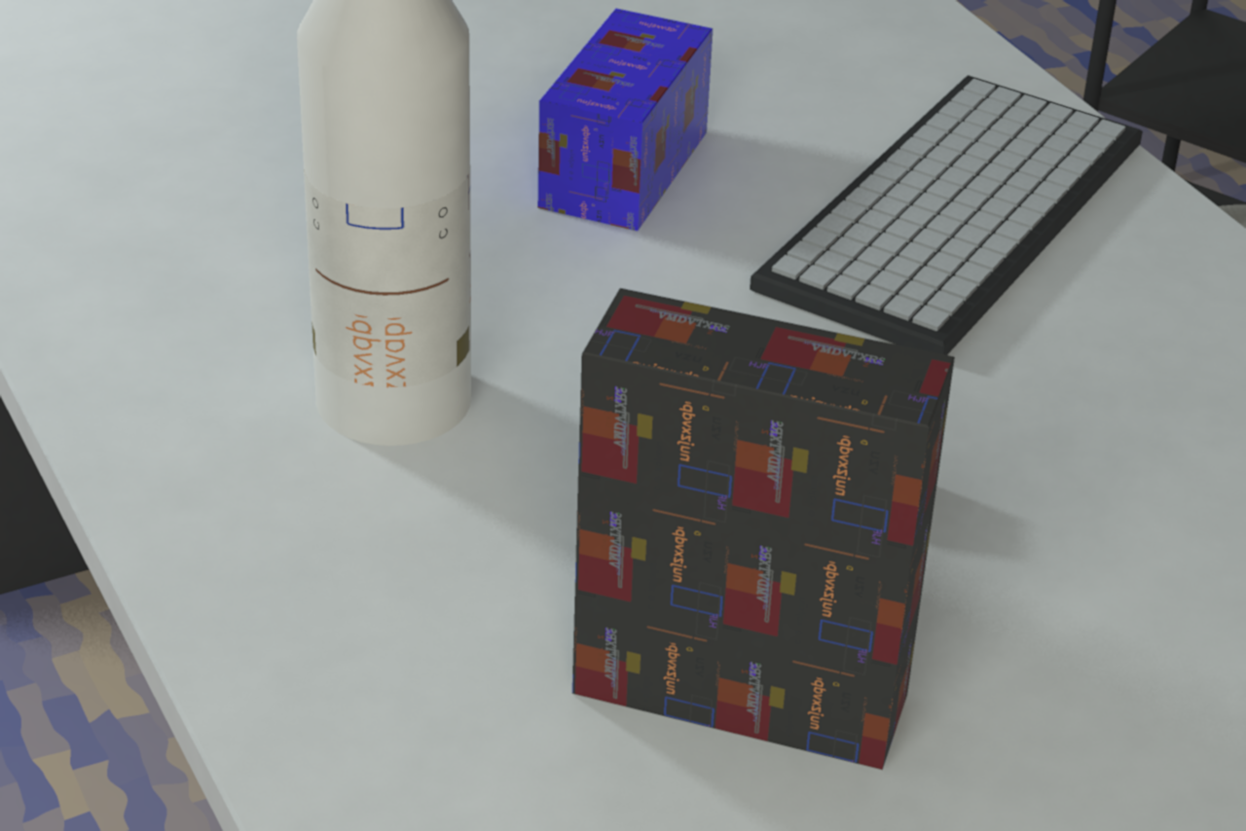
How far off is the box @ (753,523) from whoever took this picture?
3.7 ft

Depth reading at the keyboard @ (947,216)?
5.1 ft

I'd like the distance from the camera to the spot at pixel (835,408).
3.5 ft

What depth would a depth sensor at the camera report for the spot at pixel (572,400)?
4.6 ft

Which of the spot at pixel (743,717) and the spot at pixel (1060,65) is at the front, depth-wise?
The spot at pixel (743,717)

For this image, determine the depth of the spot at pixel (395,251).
4.2 ft

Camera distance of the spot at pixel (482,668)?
4.0 ft

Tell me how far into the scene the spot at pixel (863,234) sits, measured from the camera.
5.0 ft

